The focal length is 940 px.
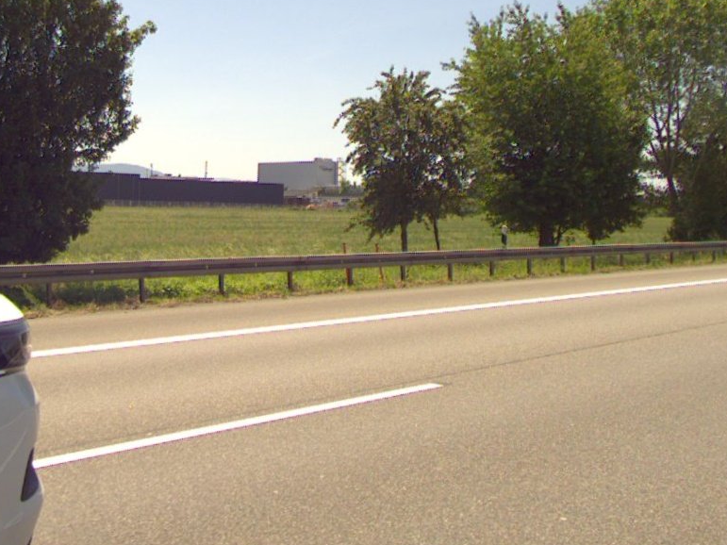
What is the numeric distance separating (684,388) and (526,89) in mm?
31482

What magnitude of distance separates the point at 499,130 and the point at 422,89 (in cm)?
647

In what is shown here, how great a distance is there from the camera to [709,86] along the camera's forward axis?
52.5m

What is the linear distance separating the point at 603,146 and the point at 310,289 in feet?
78.3

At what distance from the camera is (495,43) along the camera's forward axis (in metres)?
38.3

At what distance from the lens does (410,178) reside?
34912mm

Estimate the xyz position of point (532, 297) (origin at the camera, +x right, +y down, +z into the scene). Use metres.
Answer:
(3.02, 0.43, 18.68)

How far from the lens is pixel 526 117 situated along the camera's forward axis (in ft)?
126

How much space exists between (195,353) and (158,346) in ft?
2.21

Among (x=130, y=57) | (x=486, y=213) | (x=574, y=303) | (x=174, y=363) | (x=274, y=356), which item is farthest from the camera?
(x=486, y=213)

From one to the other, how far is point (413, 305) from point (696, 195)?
125 feet

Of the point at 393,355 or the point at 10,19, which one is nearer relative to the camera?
the point at 393,355

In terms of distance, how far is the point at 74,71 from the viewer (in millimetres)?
18661

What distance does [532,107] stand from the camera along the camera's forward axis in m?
38.2

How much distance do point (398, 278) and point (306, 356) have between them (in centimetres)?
1279

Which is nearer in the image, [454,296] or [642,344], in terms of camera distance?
[642,344]

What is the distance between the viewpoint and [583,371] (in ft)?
31.6

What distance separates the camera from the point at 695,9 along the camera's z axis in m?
50.4

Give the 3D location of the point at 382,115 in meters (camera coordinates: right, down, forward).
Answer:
(0.58, -5.25, 33.23)

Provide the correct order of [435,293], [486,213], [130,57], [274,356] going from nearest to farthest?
[274,356], [435,293], [130,57], [486,213]

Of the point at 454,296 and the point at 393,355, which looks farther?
the point at 454,296

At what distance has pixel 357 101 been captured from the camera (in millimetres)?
34330

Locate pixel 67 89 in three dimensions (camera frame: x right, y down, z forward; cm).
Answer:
(-635, -381, 1935)
